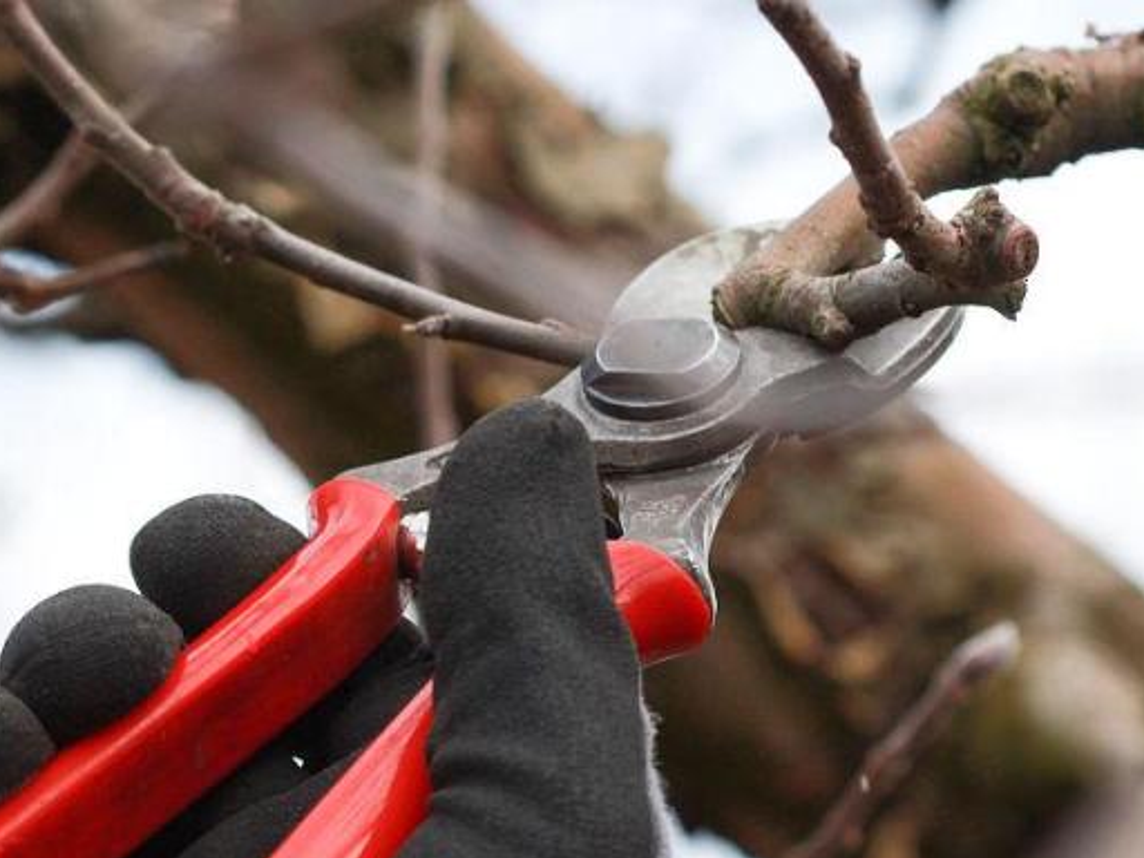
How far apart are the shear pivot nut near (660, 367) and the surface at (430, 235) in real space, point to point?
~0.14 m.
Find the distance between the metal shear head and the camera.
~0.49 m.
Estimate the distance between the camera and the shear pivot nut.
~0.50 m.
Hey, which is nearer the camera, the surface at (430, 235) or the surface at (637, 389)?
The surface at (637, 389).
Depth of the surface at (606, 682) from the viewer?
~0.44 m.
